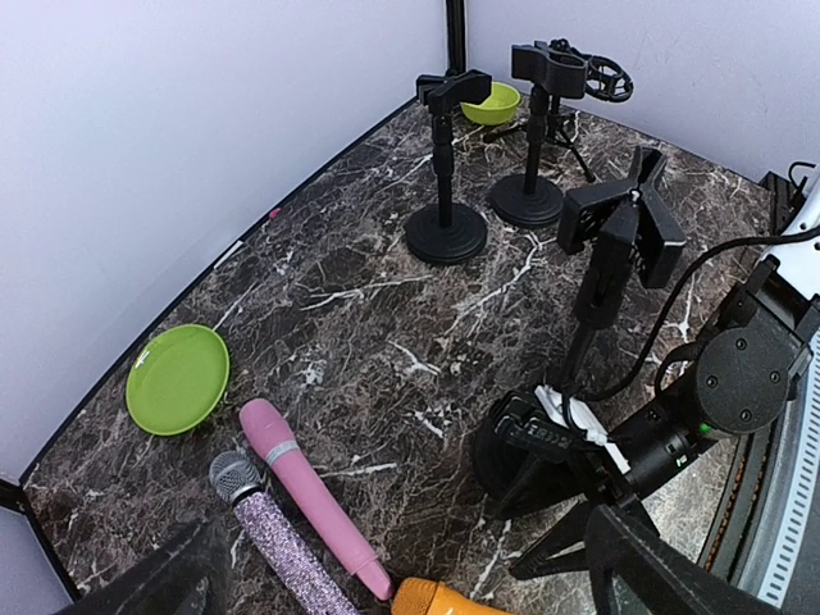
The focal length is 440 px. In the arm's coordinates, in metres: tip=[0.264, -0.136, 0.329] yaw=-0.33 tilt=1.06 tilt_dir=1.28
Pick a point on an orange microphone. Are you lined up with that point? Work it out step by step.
Orange microphone: pixel (419, 596)
Where the gripper would land if lowered straight down: (437, 579)
Offset right in the picture ≈ -0.014 m
Offset up in the picture ≈ -0.015 m
Picture right, in the arm's axes = (cos(yaw), sin(yaw)) = (cos(-0.33), sin(-0.33)) = (0.946, -0.324)
Picture up, in the arm's axes = (-sin(yaw), cos(yaw)) = (0.324, 0.946)
Move = offset right × picture right + offset up × picture up = -0.014 × (0.946, -0.324) + (-0.015) × (0.324, 0.946) = (-0.018, -0.010) m
Target = tip + move = (0.264, -0.136) + (-0.018, -0.010) = (0.246, -0.146) m
Length of the move = √((-0.018)² + (-0.010)²) = 0.021 m
Lined up (within 0.02 m)? 0.021 ≥ 0.02, so no
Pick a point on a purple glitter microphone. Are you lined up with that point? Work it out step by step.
Purple glitter microphone: pixel (235, 477)
Where the gripper would land if lowered straight down: (437, 579)
Offset right in the picture ≈ -0.185 m
Offset up in the picture ≈ 0.089 m
Picture right, in the arm's axes = (cos(yaw), sin(yaw)) = (cos(-0.33), sin(-0.33)) = (0.946, -0.324)
Picture up, in the arm's axes = (-sin(yaw), cos(yaw)) = (0.324, 0.946)
Move = offset right × picture right + offset up × picture up = -0.185 × (0.946, -0.324) + 0.089 × (0.324, 0.946) = (-0.146, 0.144) m
Target = tip + move = (0.264, -0.136) + (-0.146, 0.144) = (0.118, 0.008) m
Length of the move = √((-0.146)² + 0.144²) = 0.205 m
Lined up (within 0.02 m)? 0.205 ≥ 0.02, so no
